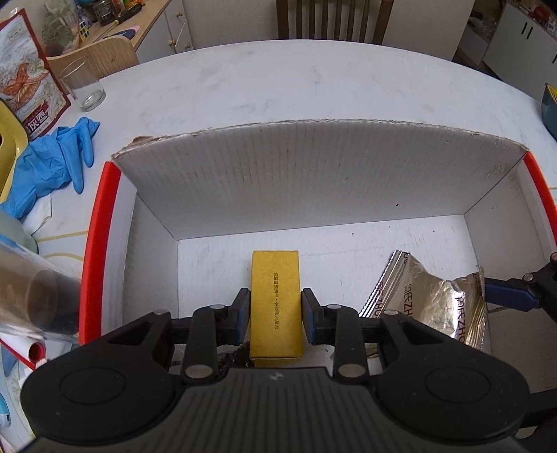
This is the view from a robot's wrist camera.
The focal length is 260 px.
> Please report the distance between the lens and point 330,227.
207 mm
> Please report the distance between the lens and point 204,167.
134 mm
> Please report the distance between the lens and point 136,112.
279 mm
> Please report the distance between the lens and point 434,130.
116 mm
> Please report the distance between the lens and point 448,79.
314 mm
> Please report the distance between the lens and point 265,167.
140 mm
